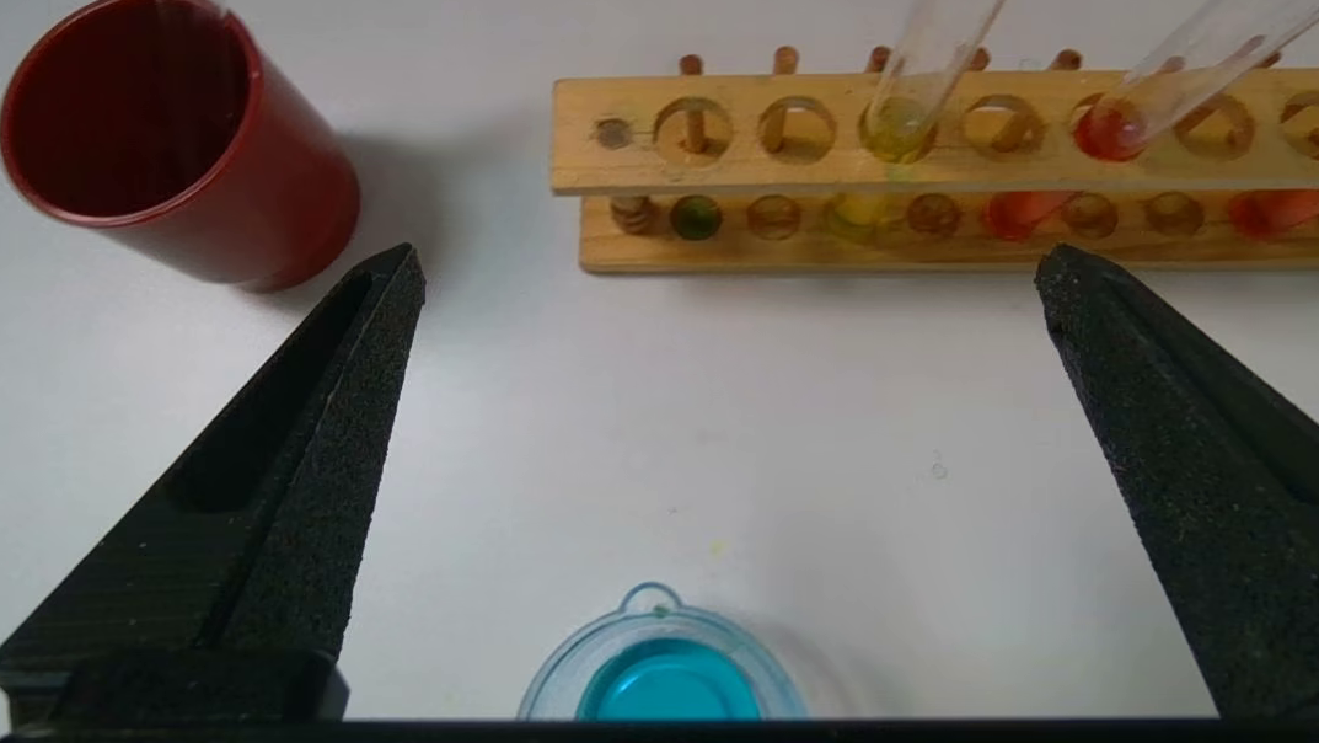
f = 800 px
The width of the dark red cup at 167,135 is 7.8 cm.
